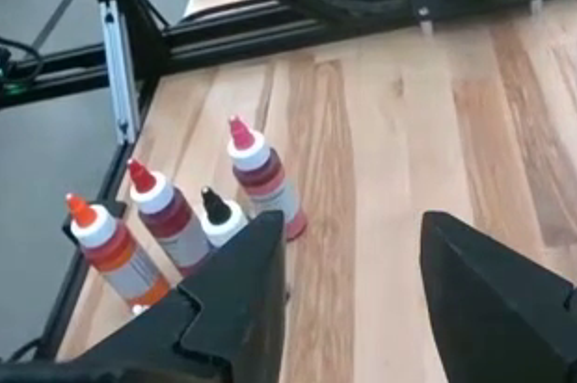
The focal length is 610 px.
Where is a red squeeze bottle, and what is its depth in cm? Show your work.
Location: (259, 170)
Opposite edges: (244, 188), (283, 167)
Apparent size = √((283 - 244)² + (188 - 167)²) = 44 px
Actual size ≈ 3.2 cm
Distance = focal length × actual size / apparent size = 610 × 3.2 / 44 = 44.4 cm
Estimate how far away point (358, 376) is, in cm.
38.0
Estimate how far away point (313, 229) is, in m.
0.476
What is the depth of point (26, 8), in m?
3.202
